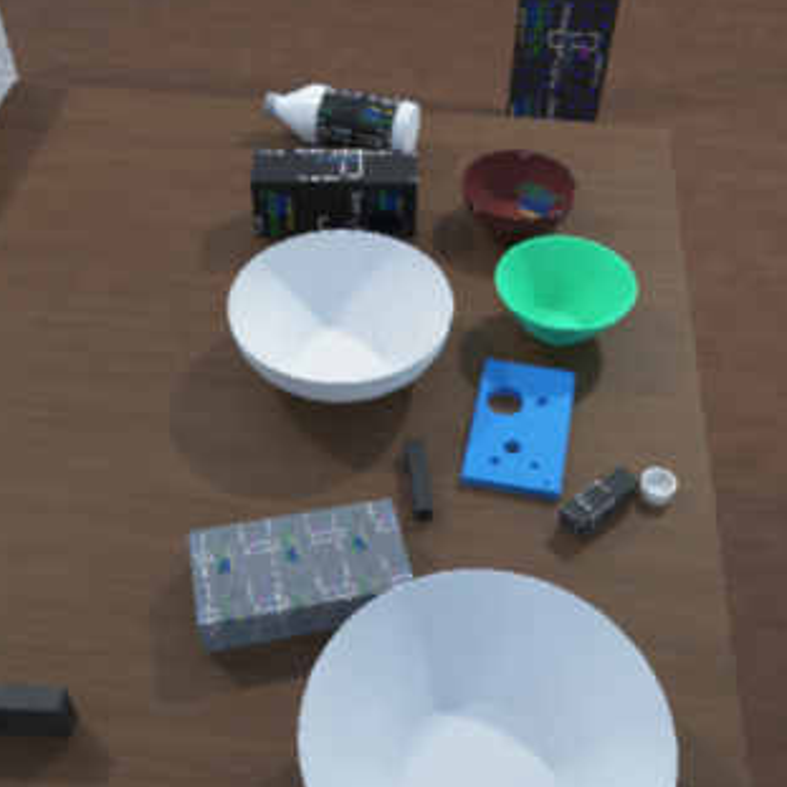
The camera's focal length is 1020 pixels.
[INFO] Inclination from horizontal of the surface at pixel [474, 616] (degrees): 46
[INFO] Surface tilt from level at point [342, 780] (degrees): 46
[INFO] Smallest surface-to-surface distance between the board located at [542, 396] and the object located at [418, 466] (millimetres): 30
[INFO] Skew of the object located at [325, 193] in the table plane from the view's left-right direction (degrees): 0
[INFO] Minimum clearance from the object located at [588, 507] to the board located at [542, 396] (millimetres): 18
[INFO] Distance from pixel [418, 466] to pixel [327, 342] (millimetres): 195
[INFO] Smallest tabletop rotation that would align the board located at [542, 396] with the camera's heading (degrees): 11
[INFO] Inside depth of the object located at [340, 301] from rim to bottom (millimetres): 74
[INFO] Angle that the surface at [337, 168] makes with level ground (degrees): 1
